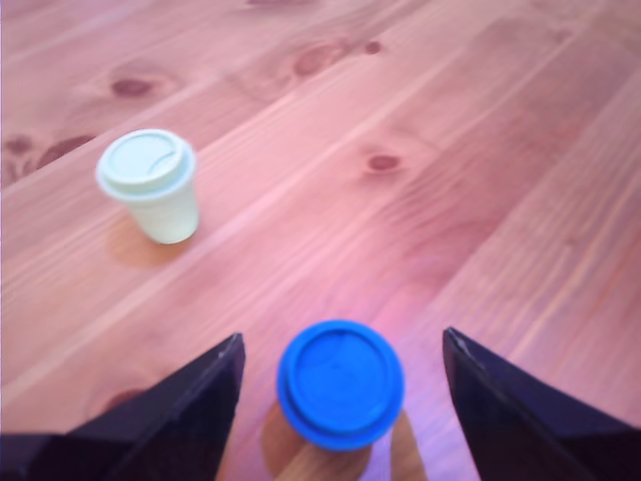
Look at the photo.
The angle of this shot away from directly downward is 35°.
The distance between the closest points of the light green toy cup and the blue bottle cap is 77 mm.
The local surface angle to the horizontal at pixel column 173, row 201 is 76°.
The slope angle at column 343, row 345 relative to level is 3°.
